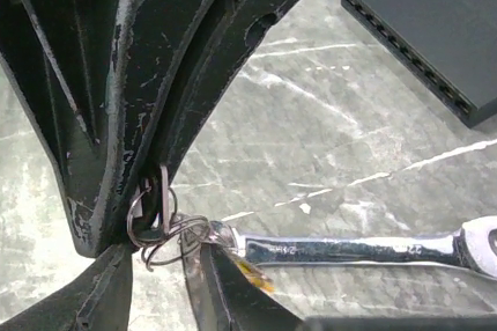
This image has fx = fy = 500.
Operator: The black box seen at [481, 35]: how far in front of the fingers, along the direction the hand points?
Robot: Roughly 9.3 in
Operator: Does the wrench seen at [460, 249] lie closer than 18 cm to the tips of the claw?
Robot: No
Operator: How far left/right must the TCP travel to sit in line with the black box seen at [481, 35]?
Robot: 8.5 in right
